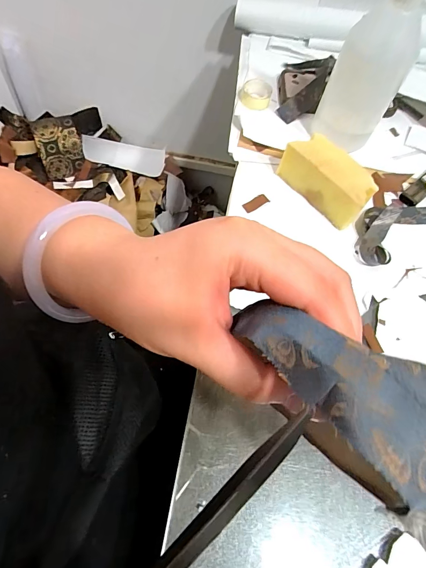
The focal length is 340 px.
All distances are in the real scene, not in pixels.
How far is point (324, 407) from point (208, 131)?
0.78m

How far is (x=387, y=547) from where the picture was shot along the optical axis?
263 millimetres

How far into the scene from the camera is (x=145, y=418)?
1.199 feet

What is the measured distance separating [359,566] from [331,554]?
2.1 centimetres

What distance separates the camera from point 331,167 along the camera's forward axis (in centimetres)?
37.8

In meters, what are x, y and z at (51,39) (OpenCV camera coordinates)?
(-0.286, -0.433, 0.600)

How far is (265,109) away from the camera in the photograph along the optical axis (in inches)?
18.55

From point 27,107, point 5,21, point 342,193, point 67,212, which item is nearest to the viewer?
point 67,212

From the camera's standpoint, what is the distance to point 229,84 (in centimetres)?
66.6

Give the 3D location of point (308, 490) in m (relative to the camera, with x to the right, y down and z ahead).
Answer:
(0.080, 0.172, 0.282)

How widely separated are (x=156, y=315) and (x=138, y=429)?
0.817 feet

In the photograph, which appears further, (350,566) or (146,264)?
(350,566)

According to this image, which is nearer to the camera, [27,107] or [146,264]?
[146,264]

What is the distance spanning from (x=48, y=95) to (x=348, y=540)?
0.91 meters

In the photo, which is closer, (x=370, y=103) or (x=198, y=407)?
(x=198, y=407)

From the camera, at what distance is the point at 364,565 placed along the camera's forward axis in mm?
259

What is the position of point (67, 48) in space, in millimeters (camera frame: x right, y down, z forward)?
(-261, -424, 609)

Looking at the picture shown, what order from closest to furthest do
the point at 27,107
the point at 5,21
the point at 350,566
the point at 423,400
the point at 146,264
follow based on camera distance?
1. the point at 423,400
2. the point at 146,264
3. the point at 350,566
4. the point at 5,21
5. the point at 27,107

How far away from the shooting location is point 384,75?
0.36m

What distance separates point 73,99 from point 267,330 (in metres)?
0.81

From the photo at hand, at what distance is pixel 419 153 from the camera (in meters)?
0.45

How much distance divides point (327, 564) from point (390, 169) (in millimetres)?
428

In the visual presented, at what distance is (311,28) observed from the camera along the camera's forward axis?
21.46 inches
